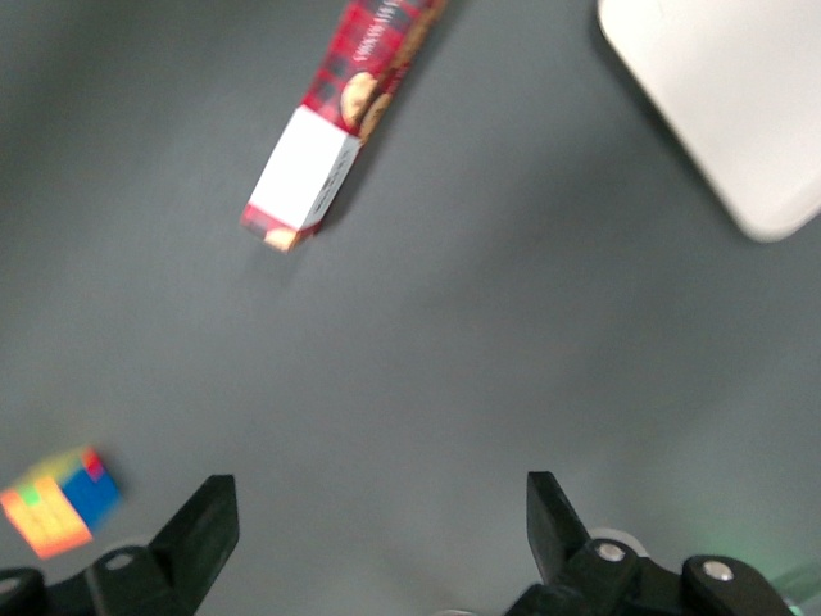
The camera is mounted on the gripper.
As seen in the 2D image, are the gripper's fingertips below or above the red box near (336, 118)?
In the 2D image, the gripper's fingertips are below the red box near (336, 118).

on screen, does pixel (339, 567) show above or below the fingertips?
Pixel (339, 567) appears below the fingertips in the photo.

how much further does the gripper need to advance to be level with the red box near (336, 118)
0.213 m more.

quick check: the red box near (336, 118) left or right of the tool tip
Left!

